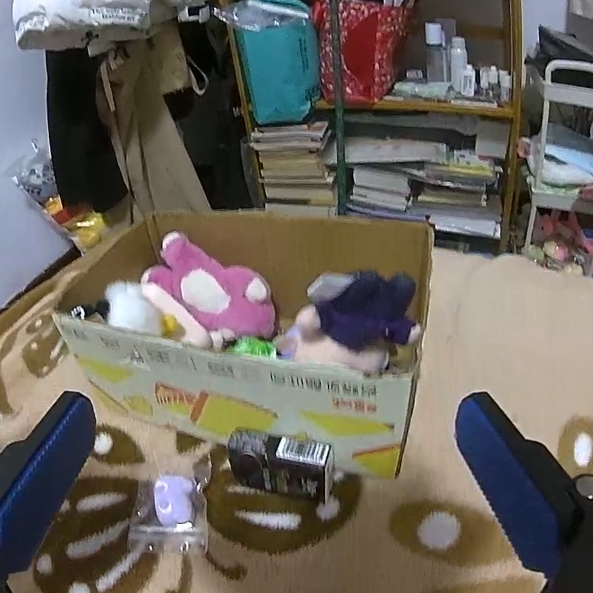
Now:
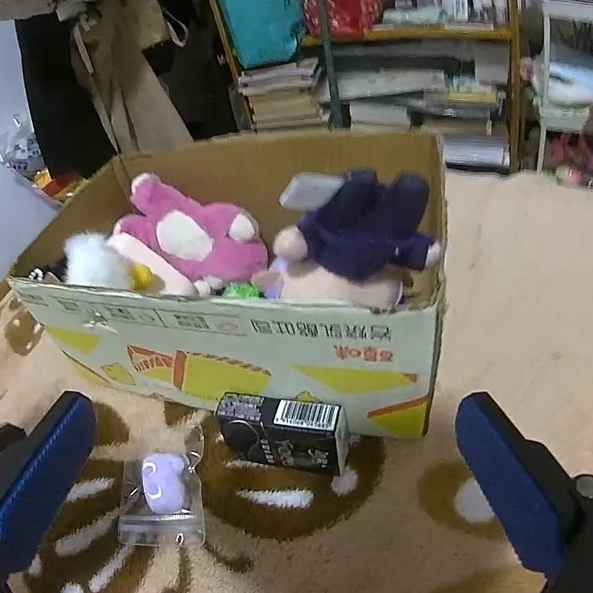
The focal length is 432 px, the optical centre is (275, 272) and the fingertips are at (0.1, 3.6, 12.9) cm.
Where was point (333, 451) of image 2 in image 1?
[321, 483]
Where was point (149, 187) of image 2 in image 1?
[179, 246]
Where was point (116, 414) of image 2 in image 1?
[131, 439]
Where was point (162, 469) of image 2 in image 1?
[173, 488]
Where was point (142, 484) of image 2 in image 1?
[154, 500]
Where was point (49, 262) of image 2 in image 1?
[90, 303]
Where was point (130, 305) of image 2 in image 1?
[169, 351]
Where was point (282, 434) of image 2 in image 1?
[281, 466]
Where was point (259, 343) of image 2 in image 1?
[273, 391]
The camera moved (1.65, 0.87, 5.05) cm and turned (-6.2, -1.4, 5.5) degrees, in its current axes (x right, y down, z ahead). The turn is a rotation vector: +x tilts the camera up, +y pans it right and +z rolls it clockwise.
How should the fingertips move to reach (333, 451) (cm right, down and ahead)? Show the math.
Same point in image 1: (321, 483)
Lens distortion: too large to triangulate
Depth ≈ 19.8 cm
Right of the camera ≈ 2.9 cm
Down from the camera ≈ 8.8 cm
From the fingertips = (right, down, depth) - fingertips = (2.9, 8.8, 19.8) - (0.1, 3.6, 12.9) = (2.8, 5.2, 6.9) cm
Between the fingers? no
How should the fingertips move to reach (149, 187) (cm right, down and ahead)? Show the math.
Same point in image 1: (179, 246)
Lens distortion: too large to triangulate
Depth ≈ 29.5 cm
Right of the camera ≈ -9.0 cm
Down from the camera ≈ -6.1 cm
From the fingertips = (right, down, depth) - fingertips = (-9.0, -6.1, 29.5) - (0.1, 3.6, 12.9) = (-9.1, -9.7, 16.6) cm
Between the fingers? no
